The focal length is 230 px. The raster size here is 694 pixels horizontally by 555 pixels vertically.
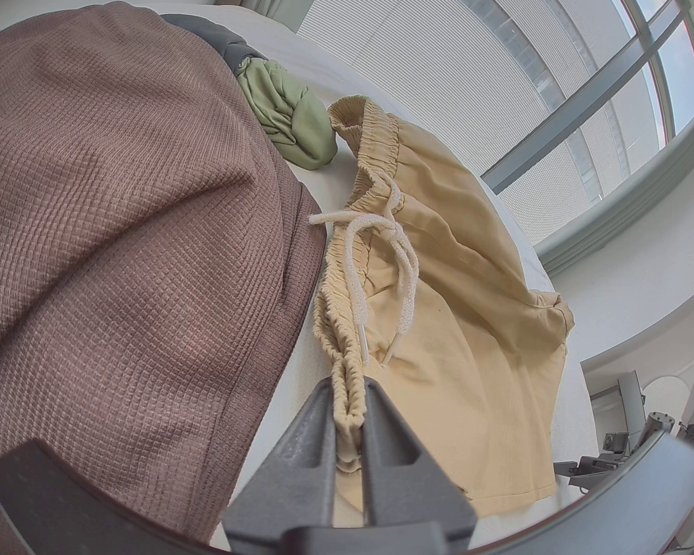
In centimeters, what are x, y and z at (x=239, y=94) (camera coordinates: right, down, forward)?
(-7.6, -12.9, 12.2)

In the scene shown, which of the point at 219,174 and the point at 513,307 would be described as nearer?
the point at 219,174

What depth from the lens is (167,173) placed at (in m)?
0.064

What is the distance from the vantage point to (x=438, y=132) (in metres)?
1.042

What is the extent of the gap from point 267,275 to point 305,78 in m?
0.373

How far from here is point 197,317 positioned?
73 millimetres

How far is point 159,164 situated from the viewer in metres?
0.062

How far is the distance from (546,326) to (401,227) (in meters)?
0.237

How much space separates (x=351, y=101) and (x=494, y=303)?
23.0 centimetres

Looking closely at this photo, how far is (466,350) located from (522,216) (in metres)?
1.648

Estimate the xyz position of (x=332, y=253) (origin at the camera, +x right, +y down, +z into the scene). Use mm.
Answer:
(-8, -14, 128)

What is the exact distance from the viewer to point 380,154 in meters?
0.148

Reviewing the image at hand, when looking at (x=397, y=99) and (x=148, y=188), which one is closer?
(x=148, y=188)

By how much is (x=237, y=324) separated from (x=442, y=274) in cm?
14.8

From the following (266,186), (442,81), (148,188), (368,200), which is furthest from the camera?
(442,81)

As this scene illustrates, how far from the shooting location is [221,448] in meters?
0.067

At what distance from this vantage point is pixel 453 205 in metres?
0.156

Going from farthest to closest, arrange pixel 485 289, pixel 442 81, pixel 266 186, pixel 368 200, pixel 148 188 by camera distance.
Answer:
1. pixel 442 81
2. pixel 485 289
3. pixel 368 200
4. pixel 266 186
5. pixel 148 188

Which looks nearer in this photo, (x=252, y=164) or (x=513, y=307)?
(x=252, y=164)

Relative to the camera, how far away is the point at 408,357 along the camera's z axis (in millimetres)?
134

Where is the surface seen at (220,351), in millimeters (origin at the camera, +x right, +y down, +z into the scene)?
(-47, 28, 77)

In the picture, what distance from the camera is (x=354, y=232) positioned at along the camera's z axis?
13.3 centimetres

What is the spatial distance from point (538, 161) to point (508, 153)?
0.637 feet
